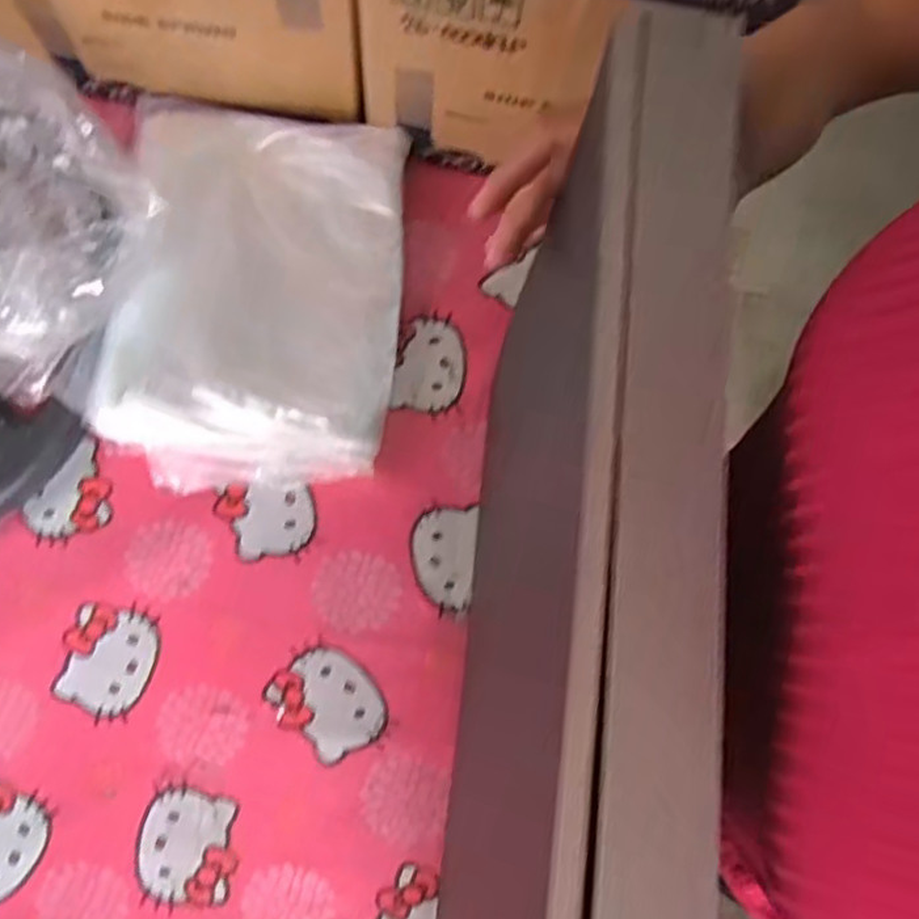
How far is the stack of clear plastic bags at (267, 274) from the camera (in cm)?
63.9
